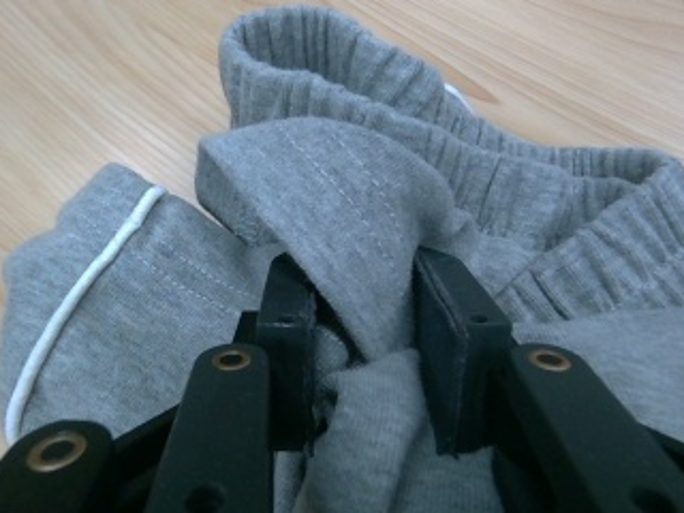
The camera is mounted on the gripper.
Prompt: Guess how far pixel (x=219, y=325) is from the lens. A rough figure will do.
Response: 4 in

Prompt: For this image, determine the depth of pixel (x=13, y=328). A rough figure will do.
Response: 4 in

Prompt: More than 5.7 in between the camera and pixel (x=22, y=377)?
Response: no

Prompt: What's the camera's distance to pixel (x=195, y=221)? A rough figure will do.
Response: 4 in

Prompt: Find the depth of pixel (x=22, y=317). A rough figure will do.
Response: 4 in

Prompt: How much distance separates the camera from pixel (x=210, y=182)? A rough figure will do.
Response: 4 in

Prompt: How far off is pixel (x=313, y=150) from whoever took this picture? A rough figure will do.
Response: 3 in

